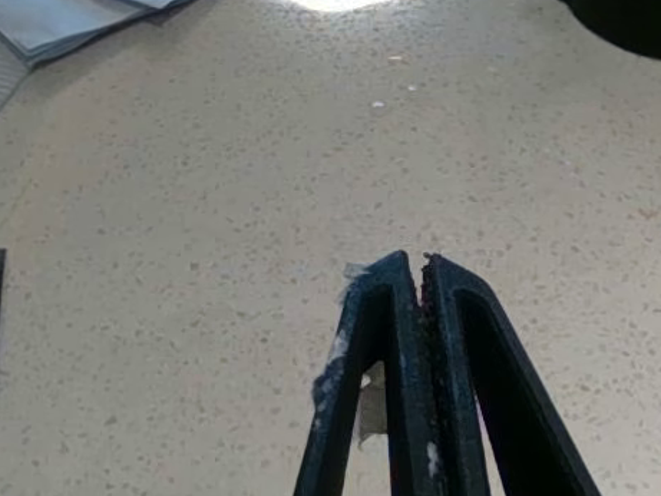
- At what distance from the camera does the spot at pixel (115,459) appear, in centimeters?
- 37.3 centimeters
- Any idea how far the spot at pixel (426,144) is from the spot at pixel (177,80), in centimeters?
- 14.7 centimeters
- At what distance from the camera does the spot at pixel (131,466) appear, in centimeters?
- 37.0 centimeters
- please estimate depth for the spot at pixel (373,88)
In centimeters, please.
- 52.3 centimeters
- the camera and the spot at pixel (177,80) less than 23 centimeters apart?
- no
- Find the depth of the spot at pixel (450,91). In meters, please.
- 0.522 meters
